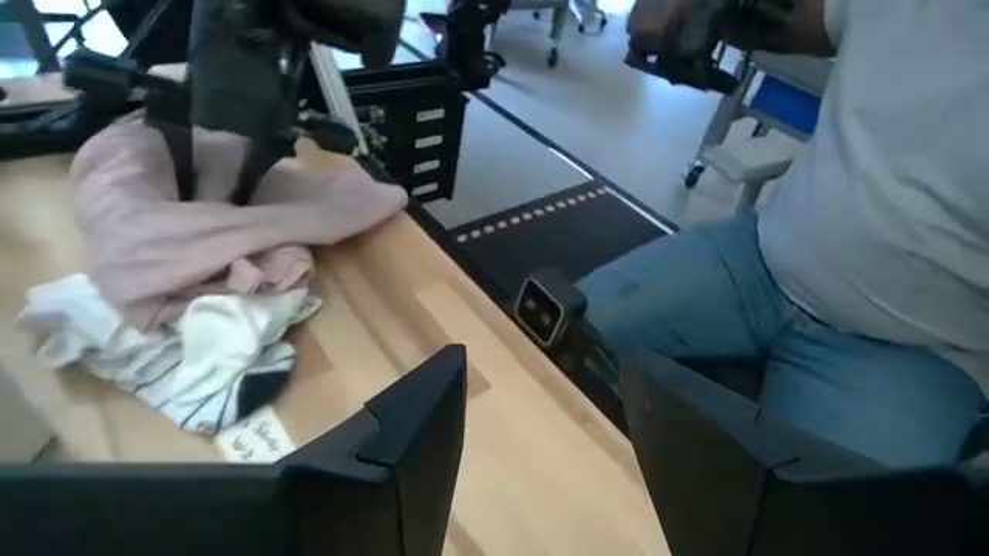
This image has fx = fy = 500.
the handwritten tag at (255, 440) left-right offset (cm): left by 15.8
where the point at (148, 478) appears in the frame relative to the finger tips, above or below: below
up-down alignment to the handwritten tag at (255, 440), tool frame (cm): down by 13.6
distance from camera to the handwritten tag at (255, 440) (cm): 29.9
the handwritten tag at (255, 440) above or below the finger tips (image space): below
